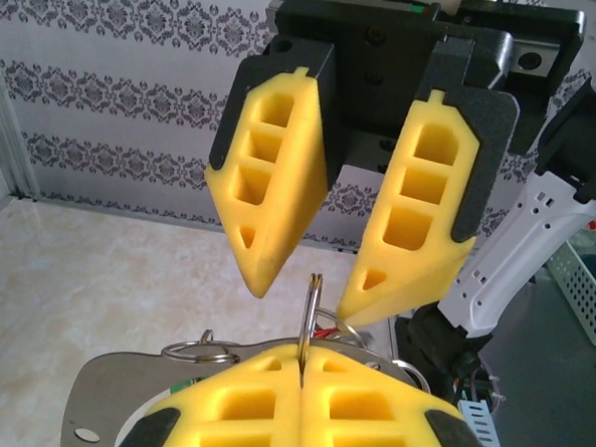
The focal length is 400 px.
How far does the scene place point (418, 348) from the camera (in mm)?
521

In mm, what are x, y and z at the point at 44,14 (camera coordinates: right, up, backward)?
(-393, 324, -606)

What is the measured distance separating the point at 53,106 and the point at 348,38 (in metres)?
0.75

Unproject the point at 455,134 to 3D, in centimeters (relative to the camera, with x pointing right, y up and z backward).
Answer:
(4.0, 2.3, -10.1)

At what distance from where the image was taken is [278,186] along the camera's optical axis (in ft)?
0.36

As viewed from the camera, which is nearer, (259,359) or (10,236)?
(259,359)

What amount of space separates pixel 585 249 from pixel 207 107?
76.8cm

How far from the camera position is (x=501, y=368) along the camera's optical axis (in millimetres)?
595

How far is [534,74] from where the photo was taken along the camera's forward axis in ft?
0.39

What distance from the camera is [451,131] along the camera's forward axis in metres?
0.10

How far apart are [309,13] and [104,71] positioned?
0.65 metres

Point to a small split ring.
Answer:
(308, 305)

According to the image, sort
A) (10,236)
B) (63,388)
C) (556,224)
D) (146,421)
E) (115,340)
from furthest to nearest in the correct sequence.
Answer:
1. (10,236)
2. (115,340)
3. (63,388)
4. (556,224)
5. (146,421)

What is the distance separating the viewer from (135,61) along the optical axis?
25.20 inches

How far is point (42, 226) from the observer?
70.0 centimetres

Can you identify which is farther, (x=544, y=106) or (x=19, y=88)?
(x=19, y=88)

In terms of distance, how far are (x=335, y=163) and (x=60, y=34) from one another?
66.9 centimetres

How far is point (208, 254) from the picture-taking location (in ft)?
2.31
